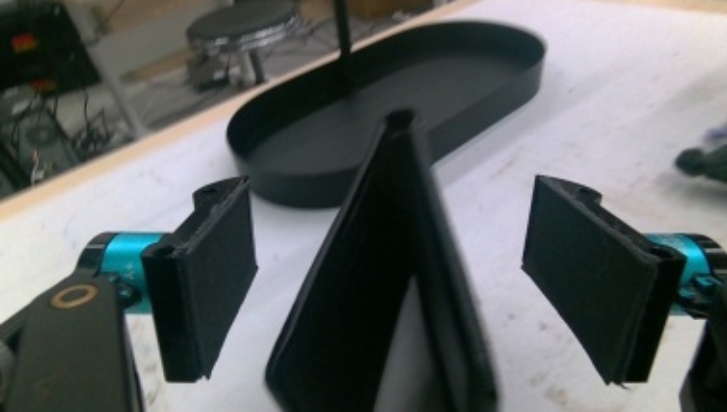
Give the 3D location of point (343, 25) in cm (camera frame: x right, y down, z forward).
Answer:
(-1.8, -15.7, 36.1)

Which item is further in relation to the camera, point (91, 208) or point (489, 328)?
point (91, 208)

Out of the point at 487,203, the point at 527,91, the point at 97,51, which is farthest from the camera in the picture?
the point at 97,51

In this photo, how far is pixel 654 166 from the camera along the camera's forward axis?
0.269 metres

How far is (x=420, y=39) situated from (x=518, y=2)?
20.5 centimetres

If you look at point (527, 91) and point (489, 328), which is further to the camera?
point (527, 91)

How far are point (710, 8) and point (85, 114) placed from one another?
7.324 feet

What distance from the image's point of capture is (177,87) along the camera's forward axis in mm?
2105

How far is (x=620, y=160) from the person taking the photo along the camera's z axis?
0.278 metres

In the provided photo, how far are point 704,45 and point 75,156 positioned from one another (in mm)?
1638

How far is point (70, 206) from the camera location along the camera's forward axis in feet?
1.034

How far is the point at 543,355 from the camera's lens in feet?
0.604

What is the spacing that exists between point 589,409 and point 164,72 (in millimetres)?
2543

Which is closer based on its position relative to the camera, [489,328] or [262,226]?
[489,328]

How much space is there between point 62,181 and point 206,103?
1703 mm

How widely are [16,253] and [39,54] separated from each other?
241.6cm

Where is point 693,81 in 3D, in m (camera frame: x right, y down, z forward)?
(0.269, -0.101, 0.342)

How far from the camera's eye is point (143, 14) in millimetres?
1663

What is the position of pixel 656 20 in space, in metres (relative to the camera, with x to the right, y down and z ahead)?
(0.315, -0.199, 0.449)

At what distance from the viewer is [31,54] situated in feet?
6.742

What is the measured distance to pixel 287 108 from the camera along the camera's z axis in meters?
0.372

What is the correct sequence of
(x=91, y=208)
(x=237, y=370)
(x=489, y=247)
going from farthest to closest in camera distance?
1. (x=91, y=208)
2. (x=489, y=247)
3. (x=237, y=370)

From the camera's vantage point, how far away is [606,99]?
1.109 ft
